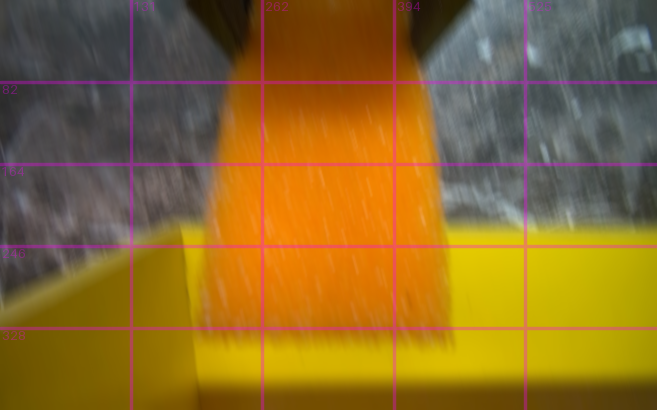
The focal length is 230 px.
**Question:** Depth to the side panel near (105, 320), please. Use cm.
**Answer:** The depth is 8.9 centimetres.

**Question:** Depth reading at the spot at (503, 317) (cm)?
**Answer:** Maybe 14.8 centimetres.

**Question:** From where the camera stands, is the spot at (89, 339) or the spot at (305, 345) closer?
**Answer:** The nearer one is the spot at (89, 339).

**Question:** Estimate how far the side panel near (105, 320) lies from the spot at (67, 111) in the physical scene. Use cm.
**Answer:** Around 11.8 centimetres.

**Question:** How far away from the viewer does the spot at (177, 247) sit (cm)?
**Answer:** Depth: 13.0 centimetres.

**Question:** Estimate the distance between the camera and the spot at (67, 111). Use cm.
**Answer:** 13.1 centimetres, roughly.

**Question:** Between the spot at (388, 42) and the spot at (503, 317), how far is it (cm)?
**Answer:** Roughly 16.8 centimetres.

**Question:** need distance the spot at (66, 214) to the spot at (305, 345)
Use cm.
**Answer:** roughly 16.6 centimetres

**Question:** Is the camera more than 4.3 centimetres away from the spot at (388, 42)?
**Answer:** Yes.

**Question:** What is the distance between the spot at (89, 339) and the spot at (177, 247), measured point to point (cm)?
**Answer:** That's roughly 5.2 centimetres.

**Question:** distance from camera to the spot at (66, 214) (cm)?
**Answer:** The camera is 14.1 centimetres from the spot at (66, 214).

